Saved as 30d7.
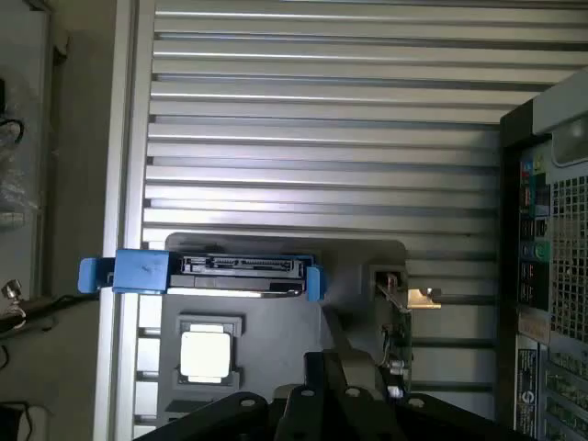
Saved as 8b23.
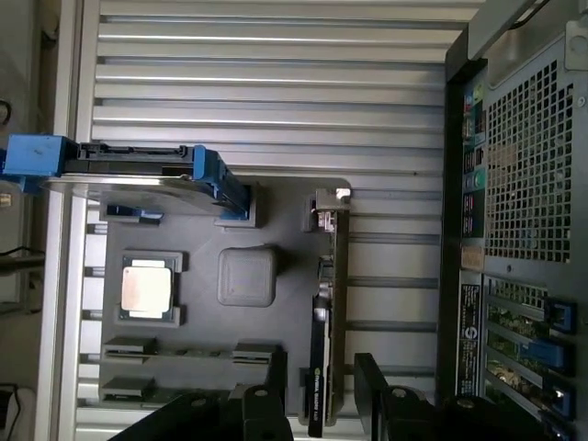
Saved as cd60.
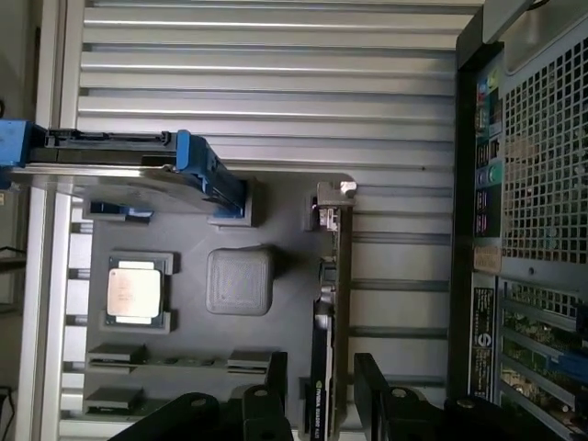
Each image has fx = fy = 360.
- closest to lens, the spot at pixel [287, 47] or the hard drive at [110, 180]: The hard drive at [110, 180].
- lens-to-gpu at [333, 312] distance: 23 centimeters.
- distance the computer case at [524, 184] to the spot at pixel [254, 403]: 22 centimeters.
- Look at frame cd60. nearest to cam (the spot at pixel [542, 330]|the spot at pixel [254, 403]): The spot at pixel [254, 403].
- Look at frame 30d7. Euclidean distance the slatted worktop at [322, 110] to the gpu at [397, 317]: 20 centimeters.
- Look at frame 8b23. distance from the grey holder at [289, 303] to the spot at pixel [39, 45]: 132 centimeters.
